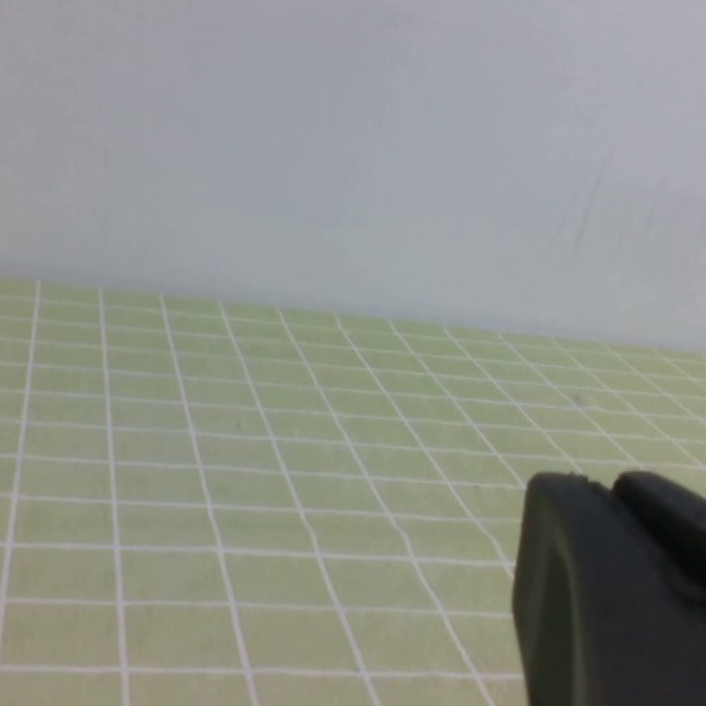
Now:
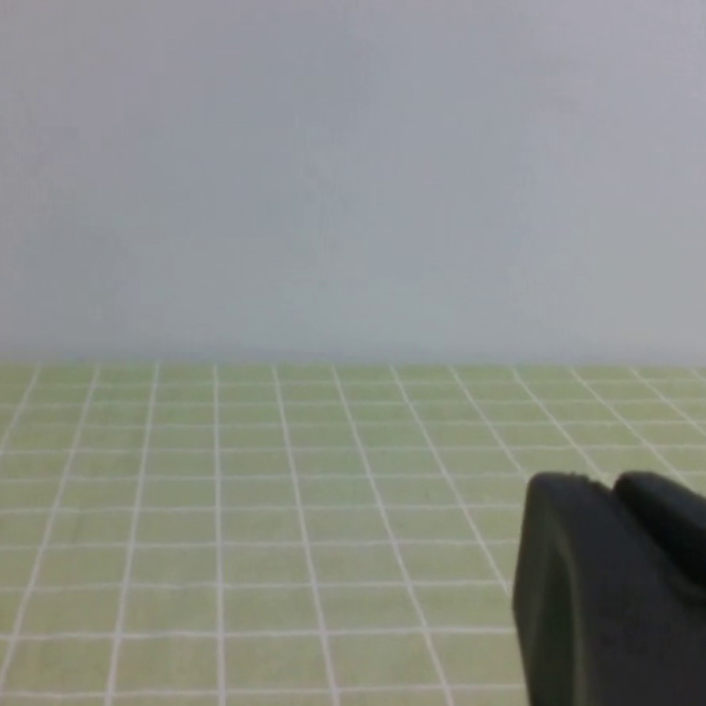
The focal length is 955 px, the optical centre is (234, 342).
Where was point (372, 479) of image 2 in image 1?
[186, 406]
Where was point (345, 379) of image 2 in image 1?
[171, 310]
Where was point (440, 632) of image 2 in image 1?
[234, 553]
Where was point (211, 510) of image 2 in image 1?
[16, 422]
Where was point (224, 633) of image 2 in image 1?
[13, 543]
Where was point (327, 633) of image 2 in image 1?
[121, 548]
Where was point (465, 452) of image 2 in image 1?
[281, 389]
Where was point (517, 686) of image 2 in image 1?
[302, 607]
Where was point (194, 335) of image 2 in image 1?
[18, 248]
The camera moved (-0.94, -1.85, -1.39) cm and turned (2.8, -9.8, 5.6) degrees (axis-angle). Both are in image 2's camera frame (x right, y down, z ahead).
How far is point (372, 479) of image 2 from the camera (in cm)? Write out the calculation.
In image 1: (186, 406)
Lens distortion: small
Without the rotation = (186, 406) rotated by (-2.8, 9.8, -5.6) degrees = (359, 450)
Shift in y = 450 − 479 = -29 px
Pixels from centre = 450 − 342 = 108 px
Depth = (focal length × move down − pixels from centre × move ahead) ÷ shift = (955 × (-1.85) − 108 × (-1.39)) ÷ (-29) = (-1766.75 − (-150.12)) ÷ (-29) = -1616.63 ÷ (-29) = 55.7 cm
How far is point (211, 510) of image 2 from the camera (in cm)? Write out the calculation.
In image 1: (16, 422)
Lens distortion: small
Without the rotation = (16, 422) rotated by (-2.8, 9.8, -5.6) degrees = (193, 480)
Shift in y = 480 − 510 = -30 px
Pixels from centre = 480 − 342 = 138 px
Depth = (focal length × move down − pixels from centre × move ahead) ÷ shift = (955 × (-1.85) − 138 × (-1.39)) ÷ (-30) = (-1766.75 − (-191.82)) ÷ (-30) = -1574.93 ÷ (-30) = 52.5 cm
